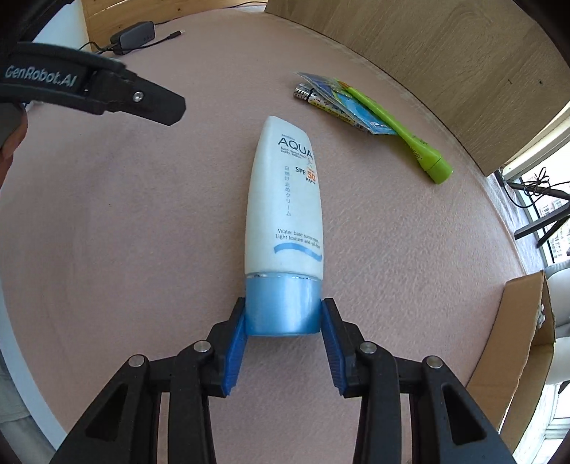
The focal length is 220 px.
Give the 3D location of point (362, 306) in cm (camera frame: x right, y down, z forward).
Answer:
(5.0, 4.7, 13.3)

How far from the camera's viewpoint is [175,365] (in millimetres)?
60

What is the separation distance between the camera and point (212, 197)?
0.455ft

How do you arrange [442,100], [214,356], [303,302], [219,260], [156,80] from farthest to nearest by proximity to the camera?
[442,100] > [156,80] > [219,260] > [303,302] > [214,356]

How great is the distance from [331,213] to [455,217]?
148 mm

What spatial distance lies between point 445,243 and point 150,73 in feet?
1.184

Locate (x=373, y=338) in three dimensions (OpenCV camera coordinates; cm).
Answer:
(5.7, 6.8, 12.5)

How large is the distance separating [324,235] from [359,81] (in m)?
0.230

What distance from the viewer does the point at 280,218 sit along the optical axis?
0.357ft

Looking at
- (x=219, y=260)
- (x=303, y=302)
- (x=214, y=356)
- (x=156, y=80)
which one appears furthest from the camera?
(x=156, y=80)

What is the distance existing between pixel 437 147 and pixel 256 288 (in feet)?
0.894

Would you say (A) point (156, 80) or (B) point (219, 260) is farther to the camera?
(A) point (156, 80)

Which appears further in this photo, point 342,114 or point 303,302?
point 342,114

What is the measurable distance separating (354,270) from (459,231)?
0.142 meters

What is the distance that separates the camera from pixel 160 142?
5.77 inches

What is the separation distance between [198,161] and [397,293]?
0.170 m

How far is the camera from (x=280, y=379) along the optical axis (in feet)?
0.342

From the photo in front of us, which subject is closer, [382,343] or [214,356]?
[214,356]

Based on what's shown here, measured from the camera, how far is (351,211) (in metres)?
0.156

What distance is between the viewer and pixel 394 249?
6.04 inches

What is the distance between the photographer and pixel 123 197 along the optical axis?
12.5 cm

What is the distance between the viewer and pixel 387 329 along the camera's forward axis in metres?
0.130

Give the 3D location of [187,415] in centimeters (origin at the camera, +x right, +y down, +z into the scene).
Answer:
(-2.7, 5.0, 4.1)
